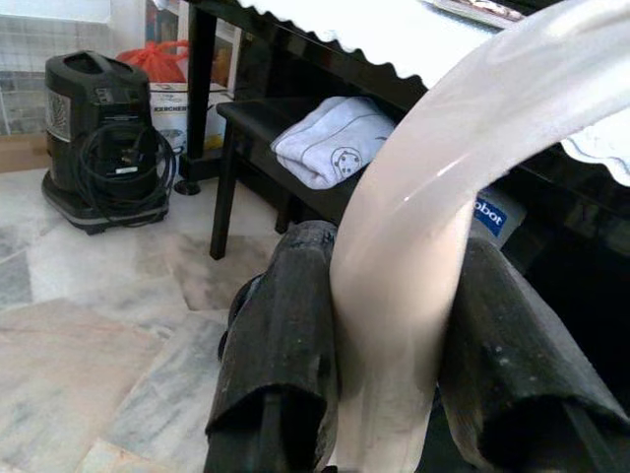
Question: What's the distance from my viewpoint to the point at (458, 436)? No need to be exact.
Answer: approx. 3 inches

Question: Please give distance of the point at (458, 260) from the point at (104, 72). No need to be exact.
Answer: approx. 45 inches

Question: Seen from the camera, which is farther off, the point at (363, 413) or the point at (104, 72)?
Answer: the point at (104, 72)

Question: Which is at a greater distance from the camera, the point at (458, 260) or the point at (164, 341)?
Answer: the point at (164, 341)

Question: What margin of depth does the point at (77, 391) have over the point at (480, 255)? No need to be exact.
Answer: approx. 28 inches

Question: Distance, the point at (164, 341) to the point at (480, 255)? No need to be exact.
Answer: approx. 37 inches

